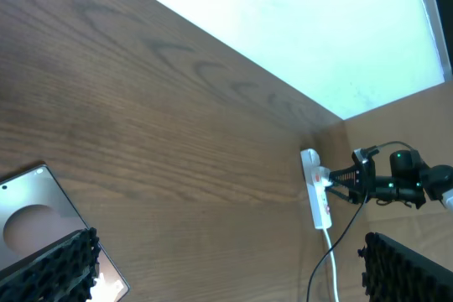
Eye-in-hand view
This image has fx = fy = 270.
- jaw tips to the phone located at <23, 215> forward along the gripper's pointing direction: 12.8 centimeters
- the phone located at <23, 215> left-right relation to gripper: Left
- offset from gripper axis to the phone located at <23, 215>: 19.8 centimeters to the left / 9.1 centimeters down
